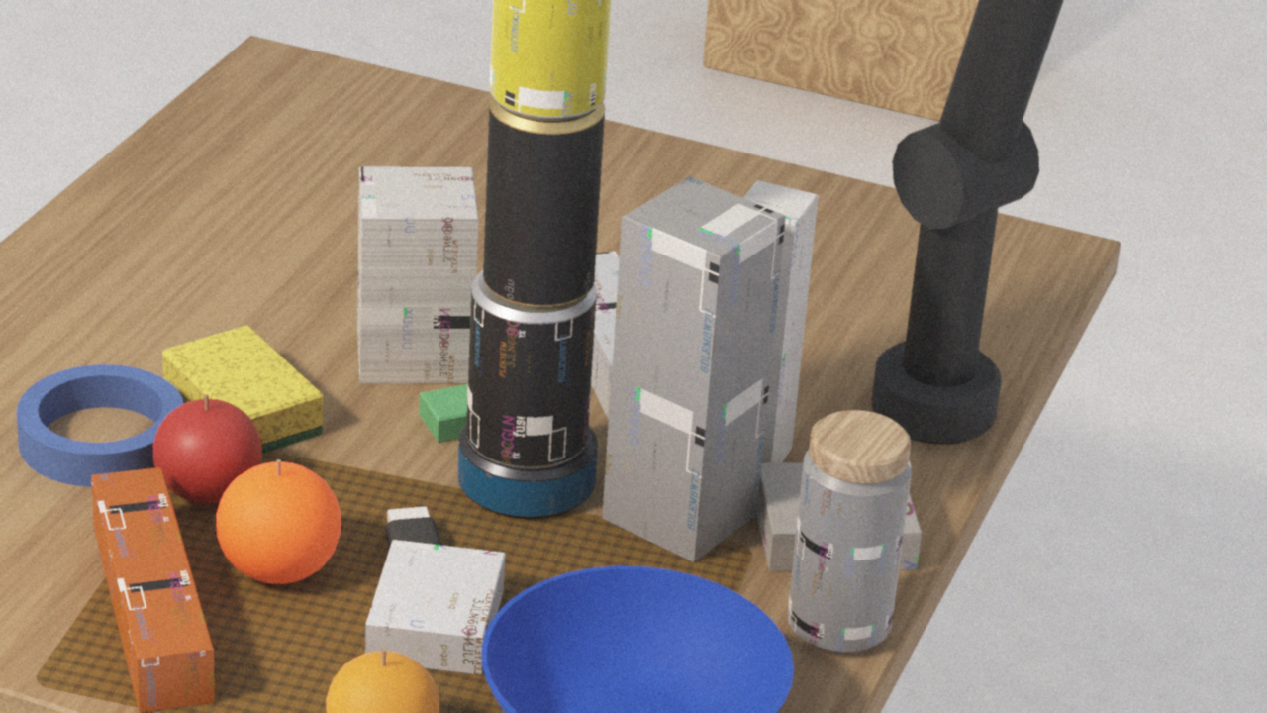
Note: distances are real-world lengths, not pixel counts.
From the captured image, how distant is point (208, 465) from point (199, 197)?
1.318 ft

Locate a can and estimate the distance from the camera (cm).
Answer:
(529,379), 178.6 cm

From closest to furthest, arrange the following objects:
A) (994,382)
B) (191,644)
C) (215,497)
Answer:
(191,644)
(215,497)
(994,382)

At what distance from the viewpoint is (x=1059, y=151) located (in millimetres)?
3617

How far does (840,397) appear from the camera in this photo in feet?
6.50

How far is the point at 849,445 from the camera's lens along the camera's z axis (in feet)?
5.54

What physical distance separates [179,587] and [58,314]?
372mm

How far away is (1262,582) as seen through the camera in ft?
9.48

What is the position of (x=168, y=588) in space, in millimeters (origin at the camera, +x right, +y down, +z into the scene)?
(-260, 130, 1698)

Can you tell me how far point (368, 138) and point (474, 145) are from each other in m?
0.08

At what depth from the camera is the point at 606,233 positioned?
2147 millimetres

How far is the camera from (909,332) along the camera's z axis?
1.93m

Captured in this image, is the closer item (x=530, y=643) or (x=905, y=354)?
(x=530, y=643)

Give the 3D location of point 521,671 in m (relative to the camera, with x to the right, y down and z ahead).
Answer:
(-0.062, 0.174, 1.677)

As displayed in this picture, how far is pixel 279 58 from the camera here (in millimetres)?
2348

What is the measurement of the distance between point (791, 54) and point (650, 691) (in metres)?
2.08

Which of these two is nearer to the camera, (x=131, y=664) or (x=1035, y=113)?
(x=131, y=664)

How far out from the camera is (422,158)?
2224 millimetres
